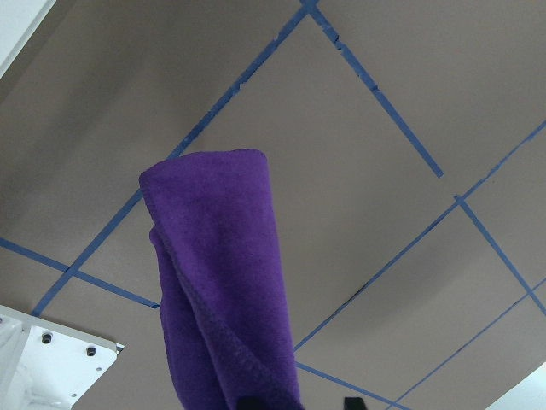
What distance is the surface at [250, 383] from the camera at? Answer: 0.192 m
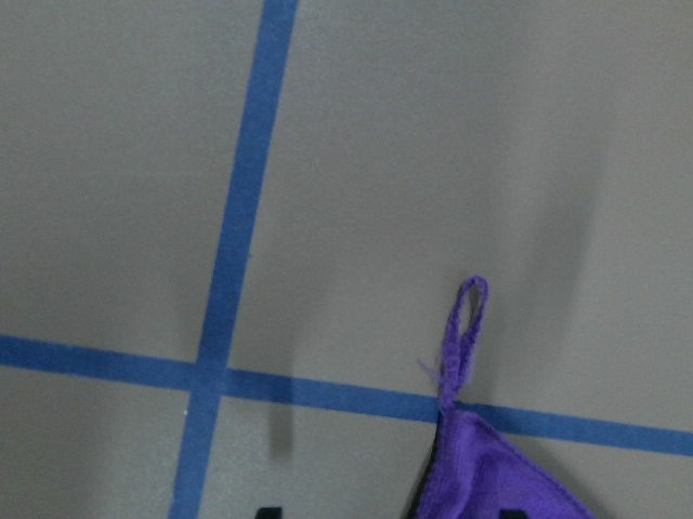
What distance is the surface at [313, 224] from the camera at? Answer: 0.164 m
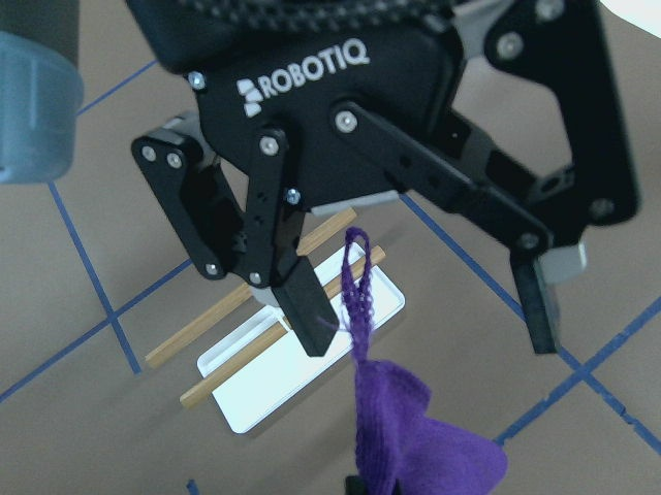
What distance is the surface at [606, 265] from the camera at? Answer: 0.521 m
